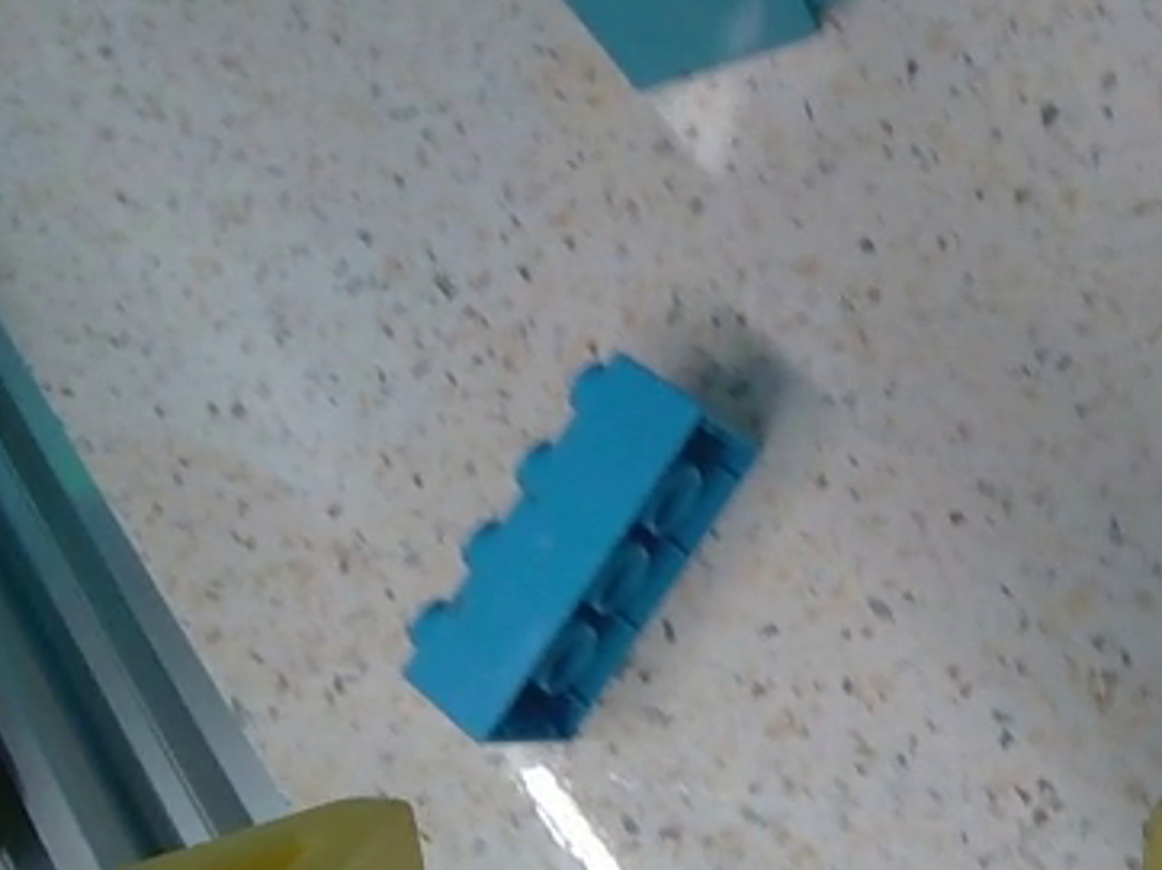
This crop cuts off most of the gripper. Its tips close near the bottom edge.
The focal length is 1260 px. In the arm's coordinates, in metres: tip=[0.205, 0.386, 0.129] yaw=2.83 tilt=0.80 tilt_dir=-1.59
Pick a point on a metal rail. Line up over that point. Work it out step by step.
Metal rail: pixel (133, 765)
Spot straight below the gripper: (985, 815)
Offset right in the picture: about -0.172 m
Offset up in the picture: about 0.009 m
Picture right, in the arm's axes = (cos(yaw), sin(yaw)) = (cos(2.83), sin(2.83)) = (-0.952, 0.307)
Picture up, in the arm's axes = (-sin(yaw), cos(yaw)) = (-0.307, -0.952)
Move = offset right * picture right + offset up * picture up = -0.172 * (-0.952, 0.307) + 0.009 * (-0.307, -0.952) = (0.161, -0.061) m
Target = tip + move = (0.205, 0.386) + (0.161, -0.061) = (0.366, 0.325) m
Distance to move = sqrt(0.161^2 + (-0.061)^2) = 0.172 m
Lined up to begin with (within 0.02 m)? 0.172 >= 0.02, so no
